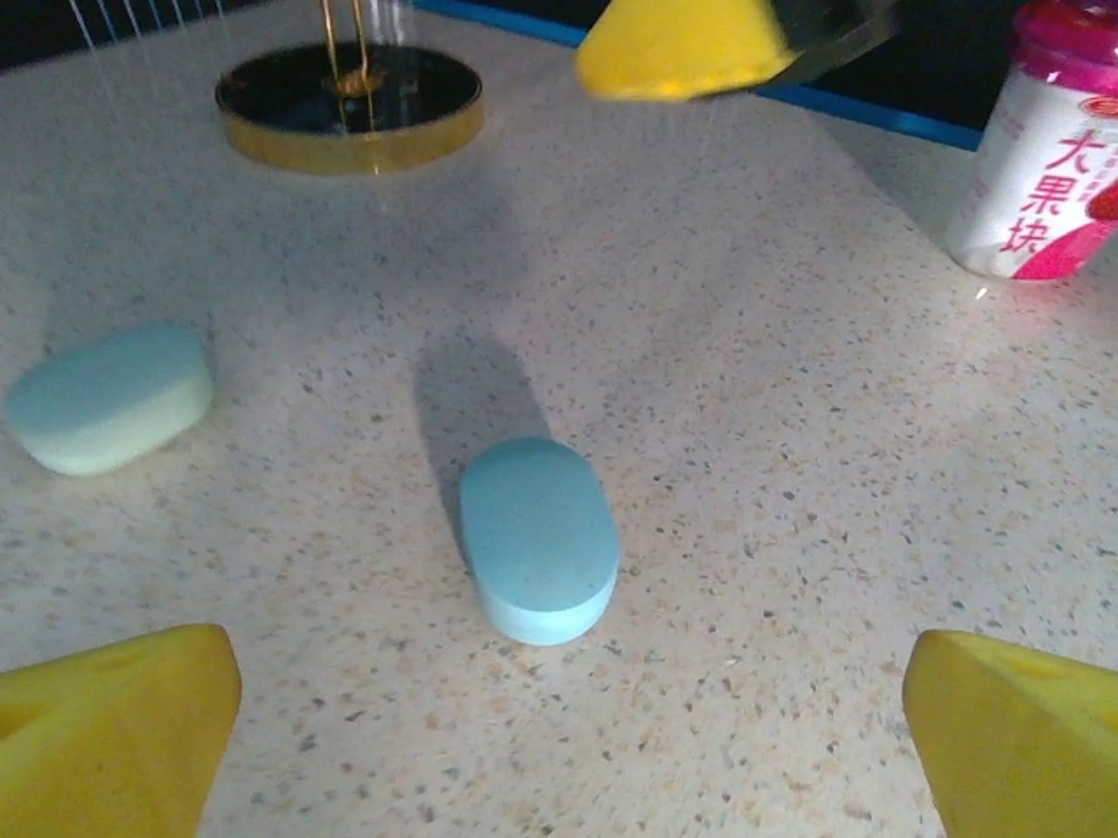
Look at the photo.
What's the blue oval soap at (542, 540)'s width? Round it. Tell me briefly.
Looks like 4 cm.
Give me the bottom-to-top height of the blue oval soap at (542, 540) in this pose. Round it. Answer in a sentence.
It's 3 cm tall.
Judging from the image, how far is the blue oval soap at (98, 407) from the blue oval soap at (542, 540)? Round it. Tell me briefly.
~14 cm
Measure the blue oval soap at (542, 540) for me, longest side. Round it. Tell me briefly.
About 6 cm, I think.
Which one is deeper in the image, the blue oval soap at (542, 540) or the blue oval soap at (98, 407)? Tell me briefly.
Probably the blue oval soap at (98, 407).
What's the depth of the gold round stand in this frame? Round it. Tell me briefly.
Somewhere near 38 cm.
